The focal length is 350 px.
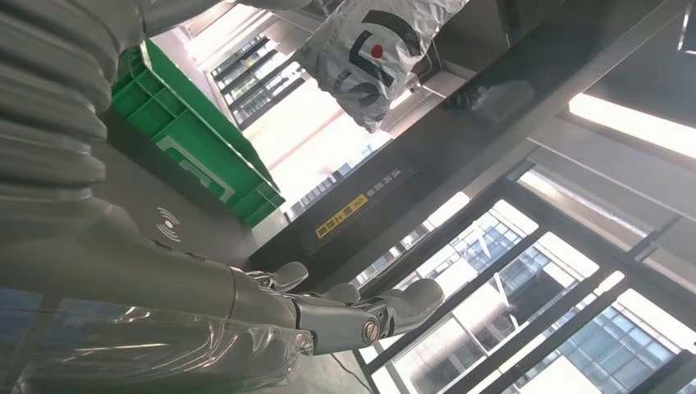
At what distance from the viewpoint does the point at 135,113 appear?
0.58 m

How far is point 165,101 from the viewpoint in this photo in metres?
0.59

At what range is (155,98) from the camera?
1.908ft

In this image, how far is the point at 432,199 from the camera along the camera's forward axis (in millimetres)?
485

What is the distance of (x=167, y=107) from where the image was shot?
0.60m
